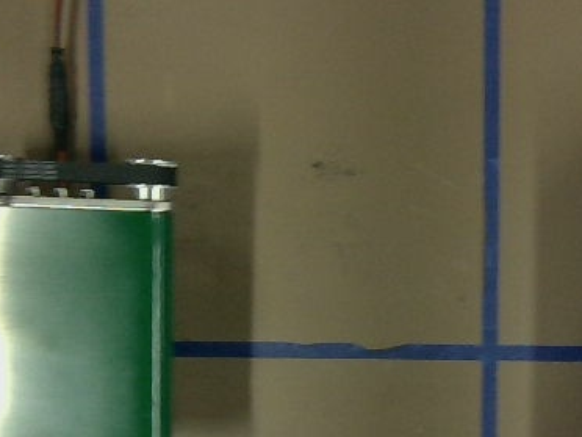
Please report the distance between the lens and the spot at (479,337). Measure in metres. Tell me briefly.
Close to 0.44m.
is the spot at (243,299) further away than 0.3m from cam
Yes
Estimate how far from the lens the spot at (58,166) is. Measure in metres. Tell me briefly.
Roughly 0.42m from the viewpoint.
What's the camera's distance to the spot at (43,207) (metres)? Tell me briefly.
Its depth is about 0.40m.
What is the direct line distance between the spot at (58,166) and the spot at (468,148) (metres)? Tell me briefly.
Just about 0.24m.
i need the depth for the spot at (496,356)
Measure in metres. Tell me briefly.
Maybe 0.44m.
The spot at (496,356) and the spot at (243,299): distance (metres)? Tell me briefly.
Around 0.16m, point to point.
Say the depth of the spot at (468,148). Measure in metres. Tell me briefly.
Maybe 0.44m.
